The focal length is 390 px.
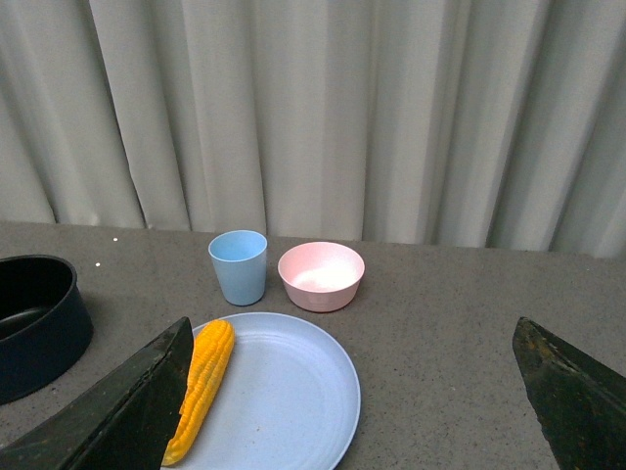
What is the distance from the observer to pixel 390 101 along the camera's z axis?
0.586 m

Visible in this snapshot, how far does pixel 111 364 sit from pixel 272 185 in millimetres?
364

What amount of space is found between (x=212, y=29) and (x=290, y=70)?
117 millimetres

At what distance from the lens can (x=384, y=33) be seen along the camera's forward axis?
1.793 ft

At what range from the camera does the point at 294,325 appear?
1.536 ft

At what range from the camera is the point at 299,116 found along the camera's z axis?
0.586 meters

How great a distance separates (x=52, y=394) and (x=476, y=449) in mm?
439

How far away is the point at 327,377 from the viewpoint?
419 mm

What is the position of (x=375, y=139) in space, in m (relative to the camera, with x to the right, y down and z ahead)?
(0.099, -0.161, 0.626)

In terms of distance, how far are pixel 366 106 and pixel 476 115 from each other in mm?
167

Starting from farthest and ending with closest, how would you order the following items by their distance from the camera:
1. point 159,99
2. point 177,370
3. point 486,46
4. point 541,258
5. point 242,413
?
point 541,258, point 159,99, point 486,46, point 242,413, point 177,370

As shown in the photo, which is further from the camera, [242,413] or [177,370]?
[242,413]

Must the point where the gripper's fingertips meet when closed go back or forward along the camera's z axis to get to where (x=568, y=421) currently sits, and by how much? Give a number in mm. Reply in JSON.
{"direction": "back", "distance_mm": 20}

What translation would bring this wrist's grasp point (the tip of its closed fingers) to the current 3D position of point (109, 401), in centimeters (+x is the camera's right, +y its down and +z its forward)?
(-4.4, 0.6, -3.1)

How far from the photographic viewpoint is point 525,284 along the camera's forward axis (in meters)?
0.580

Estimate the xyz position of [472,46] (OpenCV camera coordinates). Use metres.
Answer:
(0.227, -0.275, 0.549)

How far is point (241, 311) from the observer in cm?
53.0

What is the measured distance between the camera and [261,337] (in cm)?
47.4

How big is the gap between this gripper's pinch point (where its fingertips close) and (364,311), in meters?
0.438

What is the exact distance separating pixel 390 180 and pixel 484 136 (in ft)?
0.508

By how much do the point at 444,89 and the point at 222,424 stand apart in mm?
515

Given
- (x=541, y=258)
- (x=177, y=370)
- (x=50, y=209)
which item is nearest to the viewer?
(x=177, y=370)

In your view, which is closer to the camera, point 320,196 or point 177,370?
point 177,370

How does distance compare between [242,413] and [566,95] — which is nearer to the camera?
[242,413]

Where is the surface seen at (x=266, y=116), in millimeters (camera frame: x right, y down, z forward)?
(-73, -193, 607)

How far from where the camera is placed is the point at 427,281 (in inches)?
23.08

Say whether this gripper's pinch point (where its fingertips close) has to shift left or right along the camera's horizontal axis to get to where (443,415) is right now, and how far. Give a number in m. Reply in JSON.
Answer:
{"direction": "right", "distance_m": 0.123}
